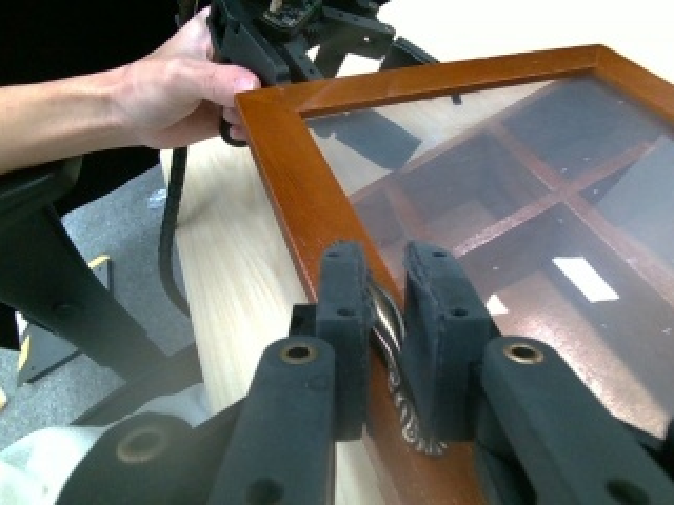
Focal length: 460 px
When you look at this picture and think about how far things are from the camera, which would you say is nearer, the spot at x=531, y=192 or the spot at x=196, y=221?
spot at x=531, y=192

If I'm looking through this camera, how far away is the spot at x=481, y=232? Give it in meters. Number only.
0.179

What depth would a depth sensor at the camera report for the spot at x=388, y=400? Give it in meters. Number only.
0.099

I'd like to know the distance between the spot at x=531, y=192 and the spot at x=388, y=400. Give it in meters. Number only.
0.133

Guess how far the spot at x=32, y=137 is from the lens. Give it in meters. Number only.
0.299

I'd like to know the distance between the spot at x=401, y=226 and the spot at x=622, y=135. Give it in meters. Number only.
0.133

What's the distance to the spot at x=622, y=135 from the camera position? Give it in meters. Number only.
0.223

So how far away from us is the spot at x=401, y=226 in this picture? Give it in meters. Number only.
0.178

